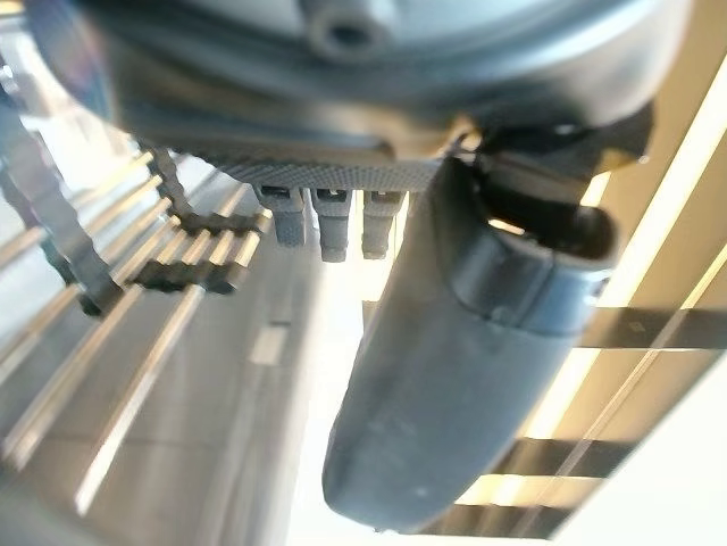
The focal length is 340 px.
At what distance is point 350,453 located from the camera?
7.3 centimetres

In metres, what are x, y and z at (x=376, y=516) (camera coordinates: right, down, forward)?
(0.000, 0.055, 0.082)

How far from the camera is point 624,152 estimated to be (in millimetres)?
51

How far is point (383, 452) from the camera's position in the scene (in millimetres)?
69

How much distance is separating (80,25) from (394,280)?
5.5 centimetres

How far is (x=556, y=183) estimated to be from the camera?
0.05m

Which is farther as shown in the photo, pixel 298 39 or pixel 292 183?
pixel 292 183

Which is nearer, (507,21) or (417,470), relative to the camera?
(507,21)

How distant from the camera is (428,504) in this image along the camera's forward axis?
76mm

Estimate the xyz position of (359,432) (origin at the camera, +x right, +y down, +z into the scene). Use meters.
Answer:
(-0.004, 0.030, 0.070)

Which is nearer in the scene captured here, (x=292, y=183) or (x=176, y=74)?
(x=176, y=74)

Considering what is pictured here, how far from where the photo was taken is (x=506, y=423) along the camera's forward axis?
0.06 m

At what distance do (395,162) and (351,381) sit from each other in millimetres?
46

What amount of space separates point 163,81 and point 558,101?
5.4cm

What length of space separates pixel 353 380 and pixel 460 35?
2.41 inches

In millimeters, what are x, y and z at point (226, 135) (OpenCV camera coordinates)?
(-25, -24, 57)

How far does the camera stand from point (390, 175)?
2.88 inches

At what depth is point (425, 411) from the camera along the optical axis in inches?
2.39

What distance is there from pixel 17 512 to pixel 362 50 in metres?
0.24

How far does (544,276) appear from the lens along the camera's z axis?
0.05 meters

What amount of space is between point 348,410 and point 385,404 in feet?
0.04
